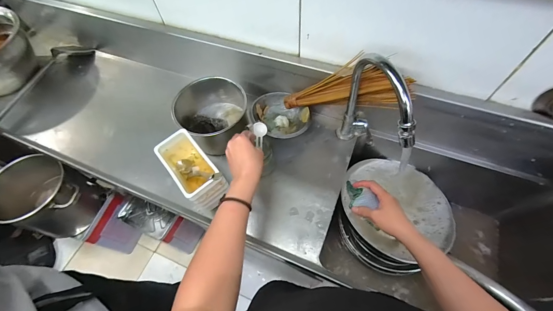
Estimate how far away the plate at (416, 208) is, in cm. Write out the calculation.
Opposite edges: (343, 209), (452, 209)
Actual size across the line of sight ≈ 28.4 cm
Size in pixels = 452 - 343 = 109 px
Focal length ≈ 260 px
Distance = focal length × actual size / size in pixels = 260 × 28.4 / 109 = 67.7 cm
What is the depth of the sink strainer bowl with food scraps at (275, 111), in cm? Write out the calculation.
Opposite edges: (248, 115), (310, 115)
Actual size across the line of sight ≈ 15.8 cm
Size in pixels = 310 - 248 = 62 px
Distance = focal length × actual size / size in pixels = 260 × 15.8 / 62 = 66.3 cm
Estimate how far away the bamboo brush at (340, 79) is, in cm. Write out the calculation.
Opposite edges: (284, 105), (415, 81)
Actual size across the line of sight ≈ 30.4 cm
Size in pixels = √((415 - 284)² + (105 - 81)²) = 133 px
Distance = focal length × actual size / size in pixels = 260 × 30.4 / 133 = 59.4 cm
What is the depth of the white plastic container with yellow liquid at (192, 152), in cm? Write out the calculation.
Opposite edges: (165, 139), (204, 187)
Actual size across the line of sight ≈ 12.6 cm
Size in pixels = √((204 - 165)² + (187 - 139)²) = 62 px
Distance = focal length × actual size / size in pixels = 260 × 12.6 / 62 = 52.8 cm
